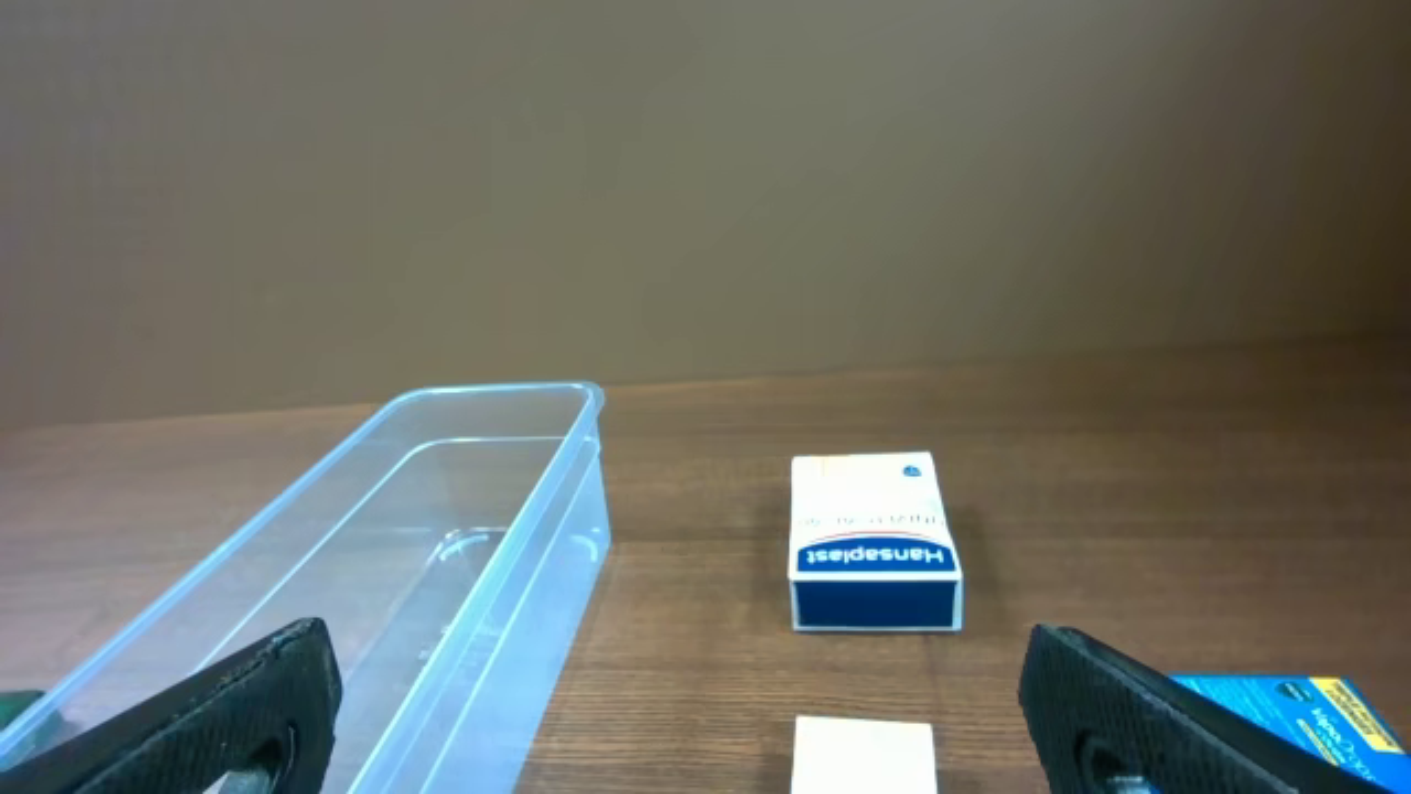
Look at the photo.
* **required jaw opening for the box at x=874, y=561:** 76 millimeters.
